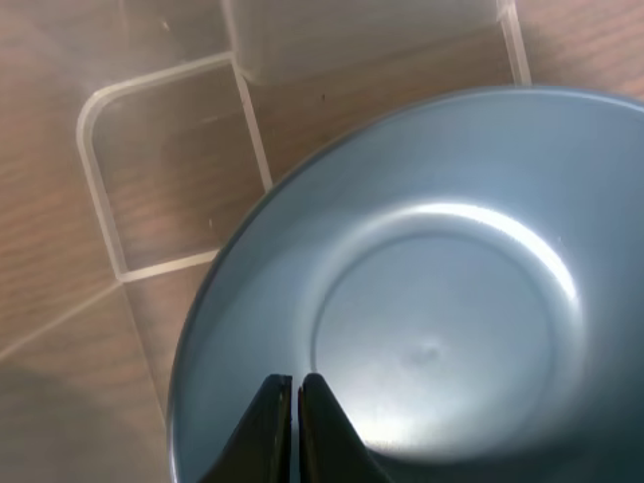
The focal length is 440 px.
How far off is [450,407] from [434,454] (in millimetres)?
20

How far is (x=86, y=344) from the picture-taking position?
6.94 inches

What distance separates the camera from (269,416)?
0.073 m

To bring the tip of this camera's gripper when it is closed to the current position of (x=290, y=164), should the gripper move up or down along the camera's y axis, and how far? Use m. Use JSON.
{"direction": "up", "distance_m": 0.065}

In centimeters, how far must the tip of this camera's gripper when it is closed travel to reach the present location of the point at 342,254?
7.7

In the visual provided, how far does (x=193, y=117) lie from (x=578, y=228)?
14.9 centimetres

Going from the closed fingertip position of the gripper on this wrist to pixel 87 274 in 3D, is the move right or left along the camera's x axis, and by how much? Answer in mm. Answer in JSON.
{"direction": "left", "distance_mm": 89}

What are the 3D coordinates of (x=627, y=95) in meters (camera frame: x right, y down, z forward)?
(0.116, -0.056, 0.175)

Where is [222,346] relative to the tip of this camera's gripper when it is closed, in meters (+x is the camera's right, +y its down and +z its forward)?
(-0.021, -0.002, 0.034)

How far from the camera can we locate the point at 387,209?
16.4cm

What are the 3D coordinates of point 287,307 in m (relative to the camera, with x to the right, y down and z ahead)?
(-0.013, 0.024, 0.156)

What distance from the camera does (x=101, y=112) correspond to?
16.8 cm

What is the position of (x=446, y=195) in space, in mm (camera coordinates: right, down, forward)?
(45, -17, 164)

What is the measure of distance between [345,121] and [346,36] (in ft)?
0.106

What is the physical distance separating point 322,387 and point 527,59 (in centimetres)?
15.3

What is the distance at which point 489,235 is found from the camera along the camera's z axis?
171 millimetres

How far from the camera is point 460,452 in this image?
179mm

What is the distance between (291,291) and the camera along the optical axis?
0.155 m

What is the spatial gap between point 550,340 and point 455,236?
5.6cm

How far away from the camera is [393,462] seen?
0.178 m

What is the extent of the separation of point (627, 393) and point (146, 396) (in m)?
0.184

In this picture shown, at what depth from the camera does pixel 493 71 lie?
0.173 meters
